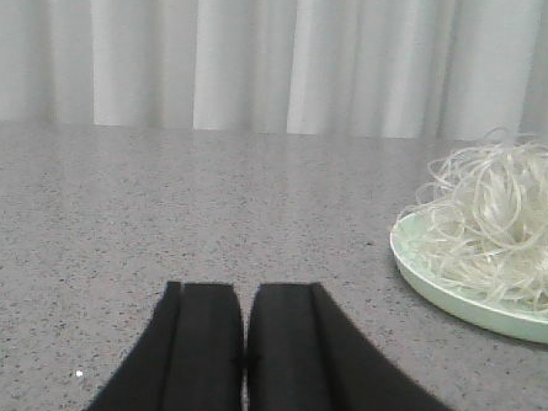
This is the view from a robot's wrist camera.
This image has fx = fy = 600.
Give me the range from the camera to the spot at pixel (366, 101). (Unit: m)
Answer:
0.813 m, roughly.
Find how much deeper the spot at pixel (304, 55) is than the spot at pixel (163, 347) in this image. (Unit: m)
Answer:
0.674 m, approximately.
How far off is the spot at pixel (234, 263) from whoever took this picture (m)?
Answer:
0.444 m from the camera.
